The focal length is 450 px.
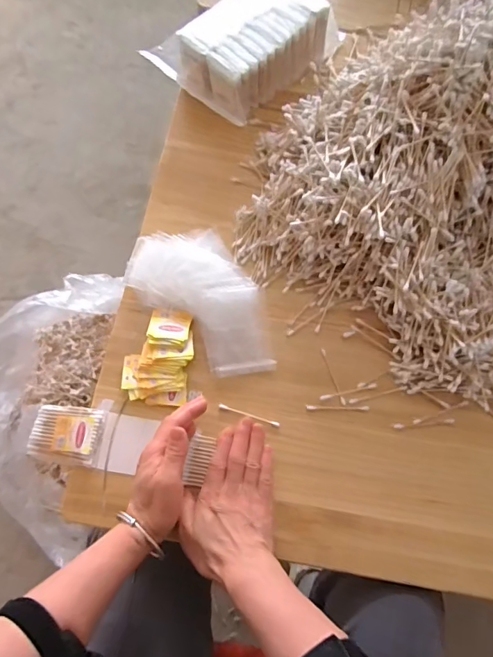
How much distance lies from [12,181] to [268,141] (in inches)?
34.12

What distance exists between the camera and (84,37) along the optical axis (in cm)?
136.3

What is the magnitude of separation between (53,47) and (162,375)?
1.301 meters

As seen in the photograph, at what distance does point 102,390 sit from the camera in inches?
19.44

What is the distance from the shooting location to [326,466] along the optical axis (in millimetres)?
471

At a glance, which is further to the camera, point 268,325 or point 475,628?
point 475,628

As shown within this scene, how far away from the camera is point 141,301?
53.1cm

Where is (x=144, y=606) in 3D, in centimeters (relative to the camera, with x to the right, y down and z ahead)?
(-10.1, 27.5, 42.4)

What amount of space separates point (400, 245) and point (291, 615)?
372 millimetres

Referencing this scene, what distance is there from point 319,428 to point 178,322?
0.196m

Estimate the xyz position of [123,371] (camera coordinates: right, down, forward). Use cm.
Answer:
(-13.7, 4.9, 49.9)

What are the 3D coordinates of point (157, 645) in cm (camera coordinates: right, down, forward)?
(-8.6, 30.7, 41.2)

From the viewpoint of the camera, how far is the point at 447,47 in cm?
51.1

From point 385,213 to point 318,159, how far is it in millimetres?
99

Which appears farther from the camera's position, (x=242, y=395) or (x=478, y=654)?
(x=478, y=654)

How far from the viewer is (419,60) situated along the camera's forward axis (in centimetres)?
52.8

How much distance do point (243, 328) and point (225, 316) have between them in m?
0.025

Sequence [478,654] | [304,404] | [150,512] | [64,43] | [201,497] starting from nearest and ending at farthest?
[150,512], [201,497], [304,404], [478,654], [64,43]

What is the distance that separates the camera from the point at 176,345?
0.499 m

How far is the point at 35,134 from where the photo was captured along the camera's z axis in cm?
120.7

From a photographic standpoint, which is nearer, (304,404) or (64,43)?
(304,404)

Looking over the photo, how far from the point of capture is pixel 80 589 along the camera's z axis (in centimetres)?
33.5

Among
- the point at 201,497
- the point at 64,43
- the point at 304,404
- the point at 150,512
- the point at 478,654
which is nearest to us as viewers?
the point at 150,512
